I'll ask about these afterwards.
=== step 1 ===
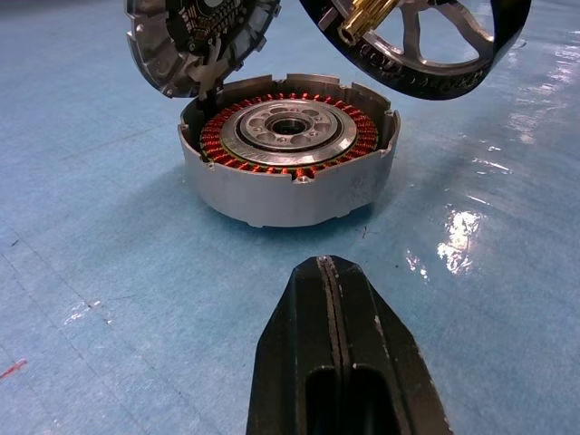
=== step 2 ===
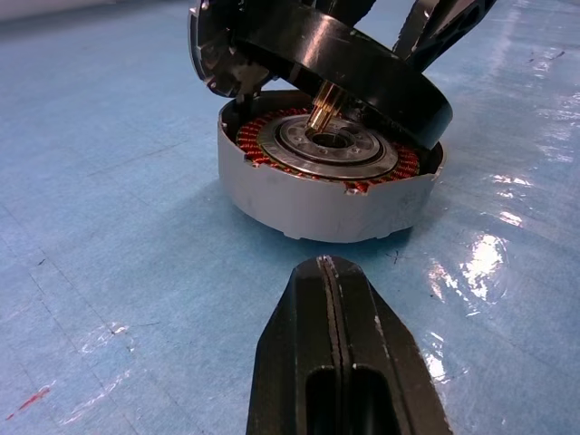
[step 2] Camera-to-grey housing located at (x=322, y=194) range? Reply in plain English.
Somewhere near 11.9 centimetres.
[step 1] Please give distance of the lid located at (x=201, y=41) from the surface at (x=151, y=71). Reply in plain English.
It's about 3.3 centimetres.
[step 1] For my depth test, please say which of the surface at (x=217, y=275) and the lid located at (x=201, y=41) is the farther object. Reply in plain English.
That's the lid located at (x=201, y=41).
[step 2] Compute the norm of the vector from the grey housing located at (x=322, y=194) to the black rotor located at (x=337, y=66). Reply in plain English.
My estimate is 4.0 centimetres.
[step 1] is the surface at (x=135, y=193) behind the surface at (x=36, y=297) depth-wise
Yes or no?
Yes.
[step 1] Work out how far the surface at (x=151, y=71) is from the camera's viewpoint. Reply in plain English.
Its depth is about 13.0 centimetres.
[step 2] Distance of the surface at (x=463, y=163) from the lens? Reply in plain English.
About 19.2 centimetres from the camera.
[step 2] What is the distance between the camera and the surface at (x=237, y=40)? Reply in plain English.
Around 12.5 centimetres.
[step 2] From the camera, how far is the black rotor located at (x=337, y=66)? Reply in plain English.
About 10.4 centimetres.
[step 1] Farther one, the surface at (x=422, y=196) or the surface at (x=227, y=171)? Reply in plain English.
My answer is the surface at (x=422, y=196).
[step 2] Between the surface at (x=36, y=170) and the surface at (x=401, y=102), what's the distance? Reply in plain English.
My estimate is 19.6 centimetres.
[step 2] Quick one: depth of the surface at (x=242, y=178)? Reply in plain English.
That's 12.7 centimetres.
